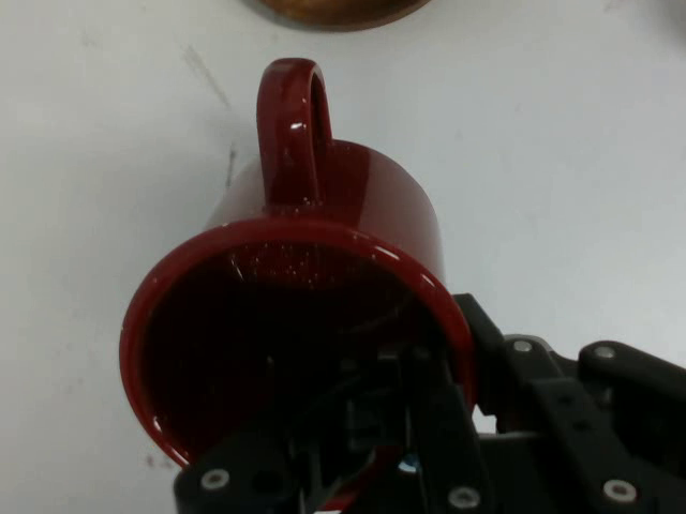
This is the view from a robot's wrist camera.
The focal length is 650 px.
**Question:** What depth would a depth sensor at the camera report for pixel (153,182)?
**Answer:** 13.2 inches

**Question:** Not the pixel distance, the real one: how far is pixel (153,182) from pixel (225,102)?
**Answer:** 2.2 inches

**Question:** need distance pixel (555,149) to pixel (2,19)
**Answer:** 11.3 inches

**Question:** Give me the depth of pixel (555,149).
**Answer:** 12.7 inches

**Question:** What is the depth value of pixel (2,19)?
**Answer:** 13.2 inches

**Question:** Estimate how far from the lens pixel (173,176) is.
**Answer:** 13.2 inches

